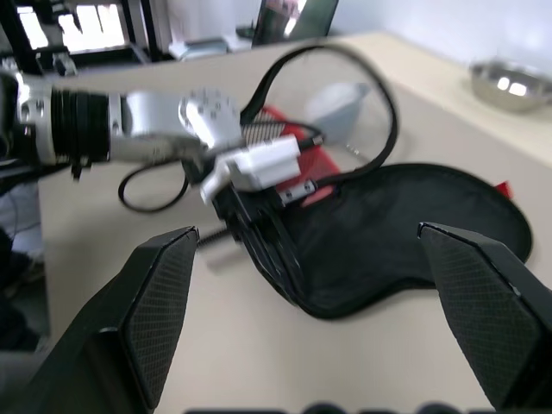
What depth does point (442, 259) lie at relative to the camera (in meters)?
0.093

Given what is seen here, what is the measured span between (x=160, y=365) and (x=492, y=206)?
0.422m

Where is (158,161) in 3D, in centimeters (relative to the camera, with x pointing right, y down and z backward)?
(-10.1, -4.0, -30.1)

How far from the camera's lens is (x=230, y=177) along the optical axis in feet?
0.876

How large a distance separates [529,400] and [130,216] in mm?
355

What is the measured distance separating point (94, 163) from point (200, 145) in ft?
0.302

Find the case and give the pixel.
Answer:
(405, 233)

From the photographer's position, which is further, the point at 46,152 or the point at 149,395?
the point at 46,152

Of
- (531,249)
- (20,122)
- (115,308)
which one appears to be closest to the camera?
(115,308)

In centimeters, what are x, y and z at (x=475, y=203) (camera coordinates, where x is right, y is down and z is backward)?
(23.7, -0.5, -39.0)

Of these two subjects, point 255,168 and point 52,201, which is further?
point 52,201

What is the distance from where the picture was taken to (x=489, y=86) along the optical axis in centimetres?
62.0

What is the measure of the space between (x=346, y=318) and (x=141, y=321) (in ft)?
0.819

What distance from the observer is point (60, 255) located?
1.055 feet

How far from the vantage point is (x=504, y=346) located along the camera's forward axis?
0.223ft

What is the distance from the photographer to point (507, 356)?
67 millimetres

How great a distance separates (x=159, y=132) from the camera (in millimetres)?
272

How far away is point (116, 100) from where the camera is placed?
10.92 inches
